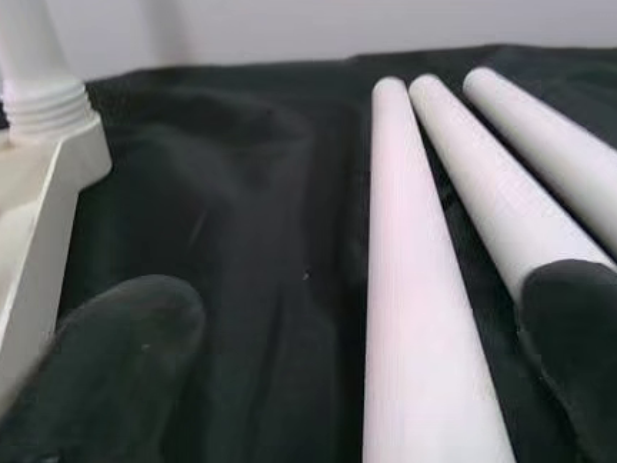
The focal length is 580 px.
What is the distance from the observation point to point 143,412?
74 mm

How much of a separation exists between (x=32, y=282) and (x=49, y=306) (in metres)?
0.011

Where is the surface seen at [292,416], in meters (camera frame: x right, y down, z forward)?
(-0.005, 0.050, 0.158)

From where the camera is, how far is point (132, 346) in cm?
7.4

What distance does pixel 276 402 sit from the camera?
164 mm

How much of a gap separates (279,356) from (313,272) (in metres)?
0.052

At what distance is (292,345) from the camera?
18.6 cm

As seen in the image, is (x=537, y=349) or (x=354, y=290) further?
(x=354, y=290)

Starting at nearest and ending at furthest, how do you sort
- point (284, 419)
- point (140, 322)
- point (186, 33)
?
1. point (140, 322)
2. point (284, 419)
3. point (186, 33)

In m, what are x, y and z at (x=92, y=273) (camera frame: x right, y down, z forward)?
(-0.088, 0.017, 0.237)

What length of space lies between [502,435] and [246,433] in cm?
7.2

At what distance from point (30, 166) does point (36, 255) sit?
0.111 metres

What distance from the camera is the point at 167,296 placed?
0.305 feet

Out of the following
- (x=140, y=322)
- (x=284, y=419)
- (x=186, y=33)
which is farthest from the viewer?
(x=186, y=33)

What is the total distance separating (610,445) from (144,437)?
60mm

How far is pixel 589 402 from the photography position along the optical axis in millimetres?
80

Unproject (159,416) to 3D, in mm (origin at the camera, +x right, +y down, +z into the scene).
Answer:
(-20, 25, 79)

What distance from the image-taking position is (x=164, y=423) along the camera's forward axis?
8.2cm

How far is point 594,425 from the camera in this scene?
0.254ft

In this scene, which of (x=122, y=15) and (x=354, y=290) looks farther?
(x=122, y=15)

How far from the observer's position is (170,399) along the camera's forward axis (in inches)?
3.30

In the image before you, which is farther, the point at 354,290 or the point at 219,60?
the point at 219,60
